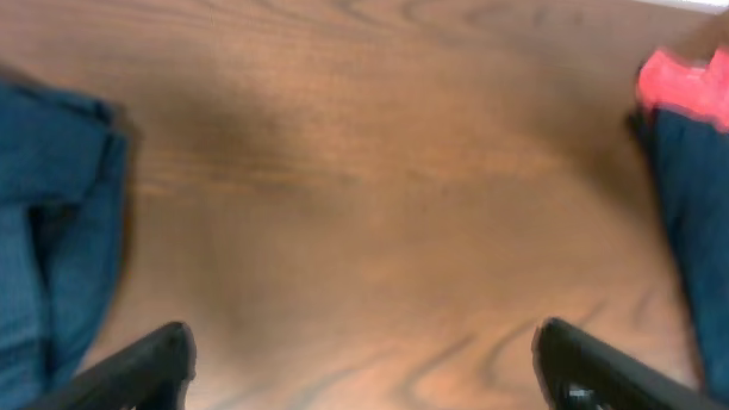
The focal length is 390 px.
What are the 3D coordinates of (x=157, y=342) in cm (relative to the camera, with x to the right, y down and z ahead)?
(-4.2, 2.8, 7.8)

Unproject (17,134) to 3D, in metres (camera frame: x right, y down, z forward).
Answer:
(-0.247, -0.050, 0.272)

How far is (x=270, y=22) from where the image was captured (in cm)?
46.0

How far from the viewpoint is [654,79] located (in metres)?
0.646

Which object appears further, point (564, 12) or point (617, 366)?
point (564, 12)

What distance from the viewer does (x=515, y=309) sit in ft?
1.452

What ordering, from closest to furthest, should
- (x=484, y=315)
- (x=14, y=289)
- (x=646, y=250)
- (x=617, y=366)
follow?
1. (x=617, y=366)
2. (x=14, y=289)
3. (x=484, y=315)
4. (x=646, y=250)

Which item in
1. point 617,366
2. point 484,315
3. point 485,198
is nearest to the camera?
point 617,366

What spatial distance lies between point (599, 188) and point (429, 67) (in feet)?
0.973

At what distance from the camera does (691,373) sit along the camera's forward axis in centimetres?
49.1

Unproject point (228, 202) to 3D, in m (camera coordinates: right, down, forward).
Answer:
(-0.134, -0.003, 0.380)

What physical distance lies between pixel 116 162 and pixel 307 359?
0.236 meters

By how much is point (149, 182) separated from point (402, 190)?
25.9 centimetres

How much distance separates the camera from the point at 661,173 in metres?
0.580

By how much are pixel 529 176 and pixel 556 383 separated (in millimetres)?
468

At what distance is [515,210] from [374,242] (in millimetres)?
195

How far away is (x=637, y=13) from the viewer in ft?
2.359

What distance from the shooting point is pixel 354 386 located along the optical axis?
1.191 ft

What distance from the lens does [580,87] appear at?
1.972ft

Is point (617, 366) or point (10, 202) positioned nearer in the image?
point (617, 366)

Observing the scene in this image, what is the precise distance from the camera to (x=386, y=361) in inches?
14.95

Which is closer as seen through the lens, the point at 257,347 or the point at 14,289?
the point at 14,289

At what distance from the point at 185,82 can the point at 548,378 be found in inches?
16.79
